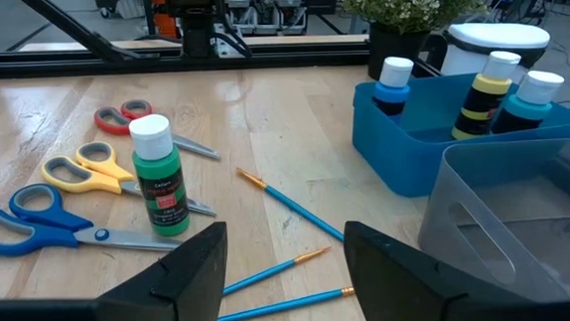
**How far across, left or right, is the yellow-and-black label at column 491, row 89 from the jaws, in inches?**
right: 9.4 in

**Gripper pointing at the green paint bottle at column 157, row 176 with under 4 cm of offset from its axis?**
no

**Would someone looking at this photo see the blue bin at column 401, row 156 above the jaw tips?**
yes

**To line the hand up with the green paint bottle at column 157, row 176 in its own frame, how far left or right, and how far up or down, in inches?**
left: 3.1 in; down: 0.9 in

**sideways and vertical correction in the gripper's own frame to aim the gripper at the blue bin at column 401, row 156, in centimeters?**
right: 12.0 cm; down: 2.5 cm

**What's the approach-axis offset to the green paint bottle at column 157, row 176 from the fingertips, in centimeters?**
approximately 11.8 cm

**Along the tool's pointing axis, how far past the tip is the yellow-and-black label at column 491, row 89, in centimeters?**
approximately 25.3 cm

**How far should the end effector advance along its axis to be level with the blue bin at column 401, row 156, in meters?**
approximately 0.180 m

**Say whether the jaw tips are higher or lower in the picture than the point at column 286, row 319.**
higher

